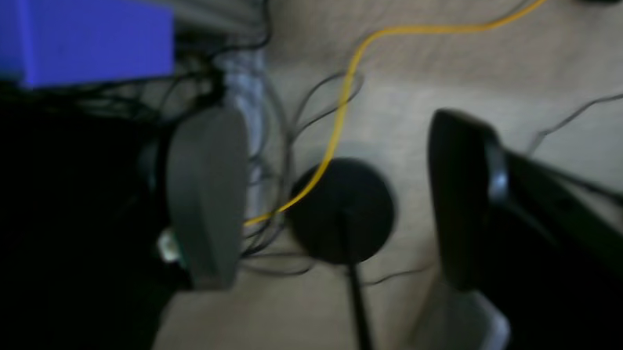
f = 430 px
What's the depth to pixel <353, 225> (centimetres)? 90.1 cm
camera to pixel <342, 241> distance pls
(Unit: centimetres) 85.0 cm
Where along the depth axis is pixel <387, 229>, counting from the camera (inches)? 35.6 in
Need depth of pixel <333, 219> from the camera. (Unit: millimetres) 900 mm
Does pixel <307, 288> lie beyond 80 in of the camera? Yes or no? no
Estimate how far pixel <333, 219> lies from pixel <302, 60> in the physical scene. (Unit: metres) 0.329 m
